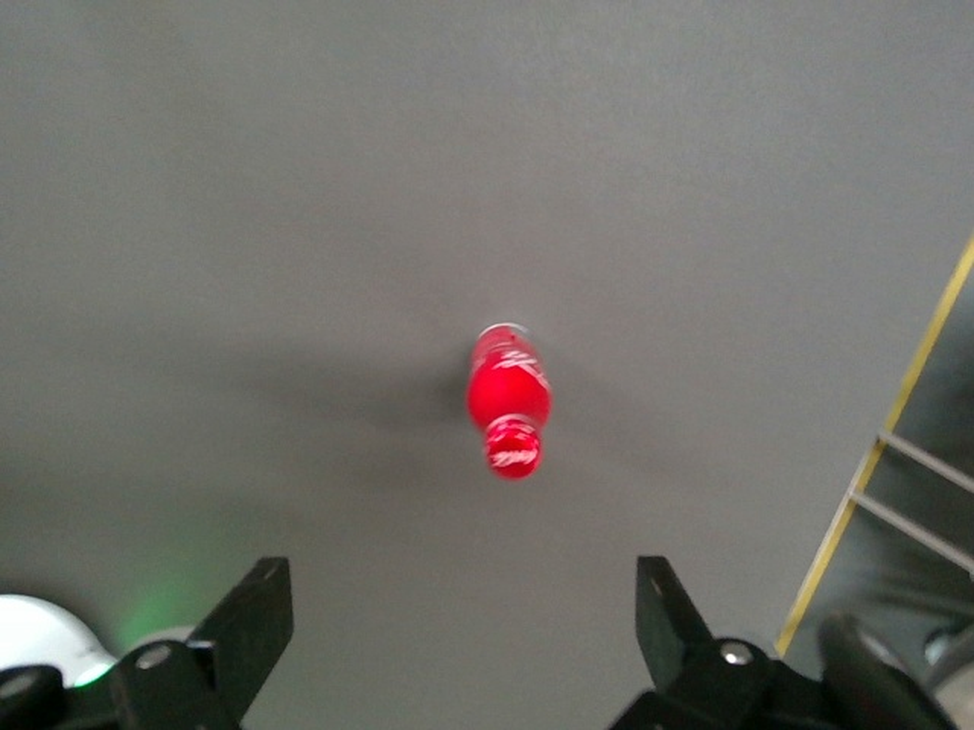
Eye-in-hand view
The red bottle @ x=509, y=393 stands 160 mm high.
